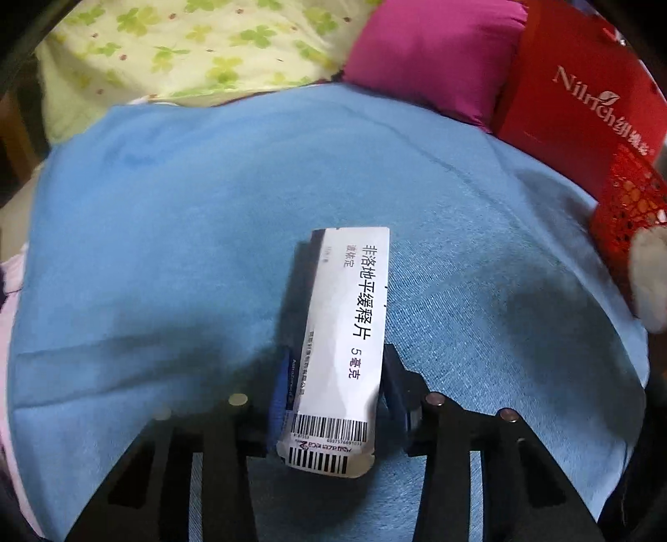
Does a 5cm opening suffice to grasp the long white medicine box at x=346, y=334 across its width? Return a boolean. true
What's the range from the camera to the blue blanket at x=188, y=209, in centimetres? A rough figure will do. I'd estimate 19cm.
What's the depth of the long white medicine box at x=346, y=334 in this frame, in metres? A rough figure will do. The camera is 0.11m from the long white medicine box at x=346, y=334.
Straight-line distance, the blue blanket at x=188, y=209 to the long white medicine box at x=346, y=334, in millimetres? Approximately 173mm.
